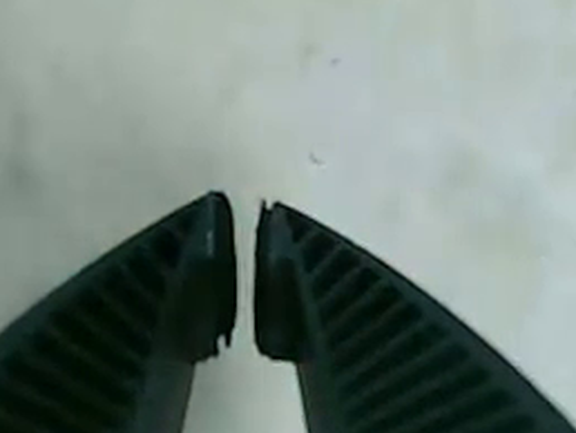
distance from camera to the surface at (514, 197) in inches? Roughly is fine.
7 inches.
Now determine: the surface at (293, 1) or the surface at (313, 277), which is farther from the camera?
The surface at (293, 1).
Straight-line distance, the surface at (436, 427) to the surface at (514, 197) in inches? Roughly is fine.
4 inches.
